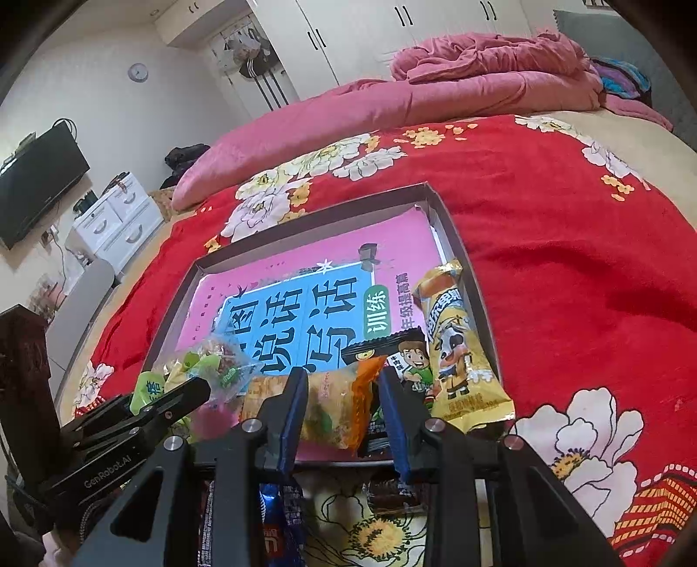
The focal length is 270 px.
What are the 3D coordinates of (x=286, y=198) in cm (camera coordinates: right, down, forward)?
(-8.5, -15.4, 35.7)

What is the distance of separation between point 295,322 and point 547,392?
18.8cm

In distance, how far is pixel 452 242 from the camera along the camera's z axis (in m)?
0.184

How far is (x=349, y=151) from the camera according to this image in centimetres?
41.1

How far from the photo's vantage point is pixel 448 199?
9.37 inches

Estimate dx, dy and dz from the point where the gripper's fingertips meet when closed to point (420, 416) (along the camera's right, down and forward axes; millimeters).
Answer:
(24, 1, -46)

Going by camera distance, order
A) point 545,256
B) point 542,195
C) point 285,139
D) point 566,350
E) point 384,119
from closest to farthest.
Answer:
1. point 566,350
2. point 545,256
3. point 542,195
4. point 384,119
5. point 285,139

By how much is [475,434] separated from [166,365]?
0.240 m

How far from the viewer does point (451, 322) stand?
5.05 inches

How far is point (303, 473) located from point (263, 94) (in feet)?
11.702

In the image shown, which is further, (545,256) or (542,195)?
(542,195)

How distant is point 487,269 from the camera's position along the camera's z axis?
0.175 metres

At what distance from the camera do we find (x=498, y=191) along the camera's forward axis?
0.211 metres

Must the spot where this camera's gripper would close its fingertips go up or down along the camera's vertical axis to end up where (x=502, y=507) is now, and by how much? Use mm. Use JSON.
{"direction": "down", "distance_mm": 20}

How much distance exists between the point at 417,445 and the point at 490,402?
0.147 ft

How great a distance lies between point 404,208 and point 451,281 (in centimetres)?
12.1

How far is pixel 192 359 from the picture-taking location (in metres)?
0.175

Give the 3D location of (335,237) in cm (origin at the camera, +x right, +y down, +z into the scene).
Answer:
(-1.0, -7.0, 26.9)

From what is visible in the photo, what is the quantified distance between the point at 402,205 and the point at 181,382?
0.814 feet

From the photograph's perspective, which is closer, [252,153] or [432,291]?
[432,291]

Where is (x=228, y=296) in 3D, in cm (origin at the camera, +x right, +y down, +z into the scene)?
(-13.2, -1.0, 28.1)

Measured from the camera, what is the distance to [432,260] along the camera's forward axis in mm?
200

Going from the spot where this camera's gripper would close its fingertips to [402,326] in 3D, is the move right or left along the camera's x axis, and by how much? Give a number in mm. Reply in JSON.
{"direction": "right", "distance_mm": 37}

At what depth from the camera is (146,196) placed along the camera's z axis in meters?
1.234

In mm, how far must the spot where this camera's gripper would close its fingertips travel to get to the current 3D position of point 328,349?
62

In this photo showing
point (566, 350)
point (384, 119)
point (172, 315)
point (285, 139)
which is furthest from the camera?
point (285, 139)

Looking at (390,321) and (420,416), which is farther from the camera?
(390,321)
